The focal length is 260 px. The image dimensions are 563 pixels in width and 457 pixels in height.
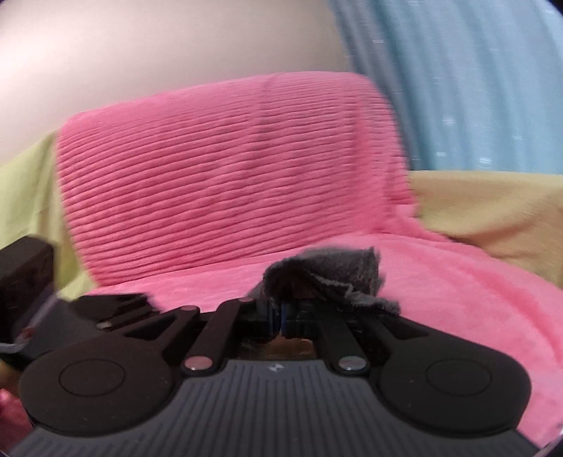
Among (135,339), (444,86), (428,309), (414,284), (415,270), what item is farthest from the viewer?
(444,86)

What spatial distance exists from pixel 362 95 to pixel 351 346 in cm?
70.3

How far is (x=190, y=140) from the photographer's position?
1.760 ft

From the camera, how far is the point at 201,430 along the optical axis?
0.116 ft

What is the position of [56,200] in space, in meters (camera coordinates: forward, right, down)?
(0.504, -0.576, -0.060)

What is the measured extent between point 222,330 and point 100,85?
113.8cm

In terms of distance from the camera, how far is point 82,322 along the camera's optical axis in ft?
0.47

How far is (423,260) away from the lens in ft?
1.34

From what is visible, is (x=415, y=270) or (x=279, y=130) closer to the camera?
(x=415, y=270)

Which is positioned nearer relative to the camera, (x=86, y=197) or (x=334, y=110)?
(x=86, y=197)

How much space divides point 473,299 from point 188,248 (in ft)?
1.81

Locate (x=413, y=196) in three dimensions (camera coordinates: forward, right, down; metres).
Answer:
(0.573, 0.335, -0.067)

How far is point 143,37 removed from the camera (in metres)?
0.78

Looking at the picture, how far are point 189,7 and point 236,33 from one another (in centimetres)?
27.2

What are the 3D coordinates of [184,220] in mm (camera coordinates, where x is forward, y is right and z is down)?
(552, -201, -7)

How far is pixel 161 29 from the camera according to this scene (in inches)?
31.10

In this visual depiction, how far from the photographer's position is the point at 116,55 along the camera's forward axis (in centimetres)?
75.6

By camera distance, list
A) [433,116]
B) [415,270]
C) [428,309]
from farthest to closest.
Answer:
1. [433,116]
2. [415,270]
3. [428,309]

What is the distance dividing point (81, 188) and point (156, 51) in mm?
686

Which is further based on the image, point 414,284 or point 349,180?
point 349,180

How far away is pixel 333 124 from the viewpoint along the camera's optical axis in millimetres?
600

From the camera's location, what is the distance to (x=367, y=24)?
630mm

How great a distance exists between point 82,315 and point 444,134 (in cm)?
77.3
